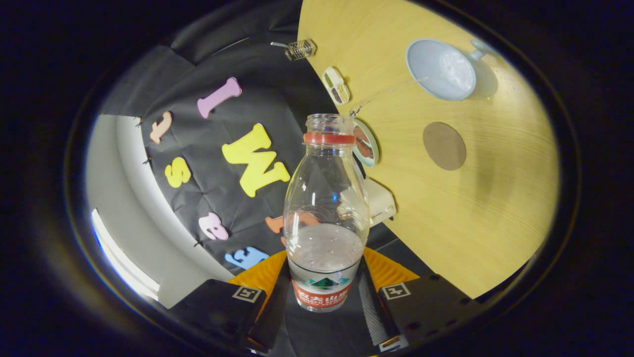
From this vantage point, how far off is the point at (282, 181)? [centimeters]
78.1

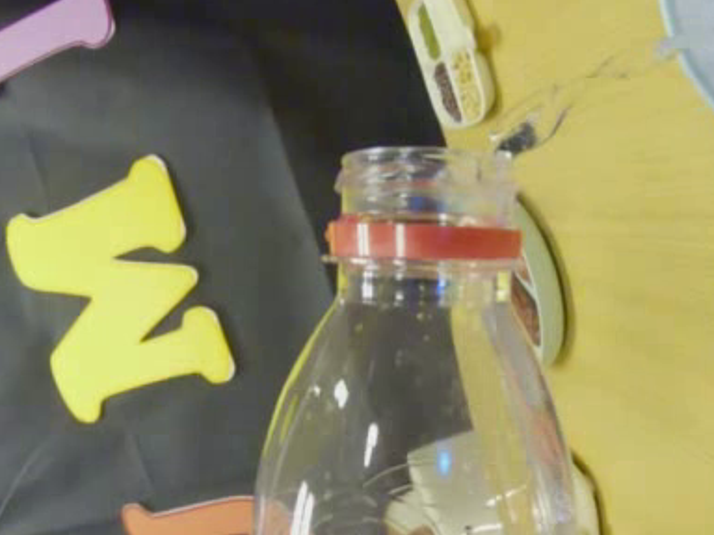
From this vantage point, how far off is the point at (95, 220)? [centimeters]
77.7

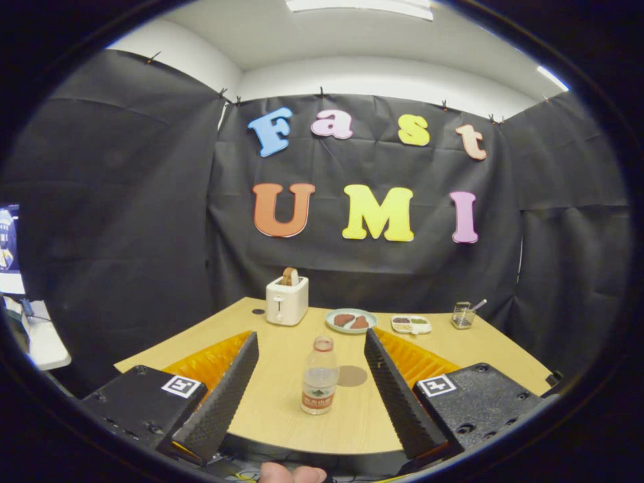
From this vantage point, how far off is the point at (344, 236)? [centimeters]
99.3

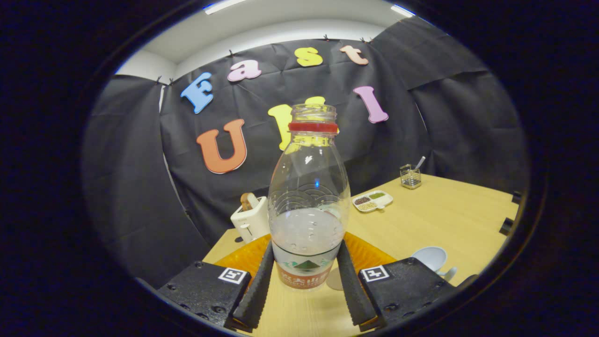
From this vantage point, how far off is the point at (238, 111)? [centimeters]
67.5

